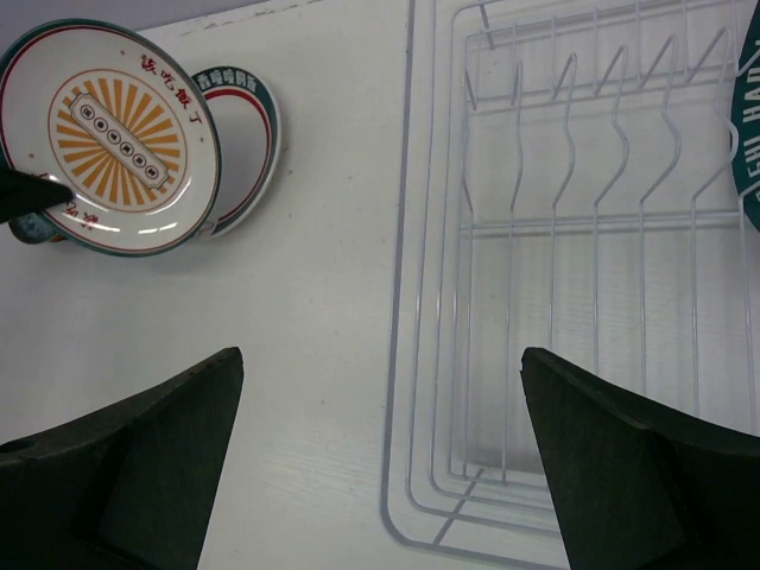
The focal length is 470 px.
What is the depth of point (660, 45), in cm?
35.5
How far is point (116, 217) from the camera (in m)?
0.432
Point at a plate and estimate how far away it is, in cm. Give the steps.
Pixel: (101, 113)
Opposite edges: (110, 24), (110, 253)
Size in the image = 253 - 24 = 229 px
Physical size ≈ 19.3 cm
Depth = focal length × physical size / size in the image = 470 × 19.3 / 229 = 39.6 cm
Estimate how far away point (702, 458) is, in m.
0.065
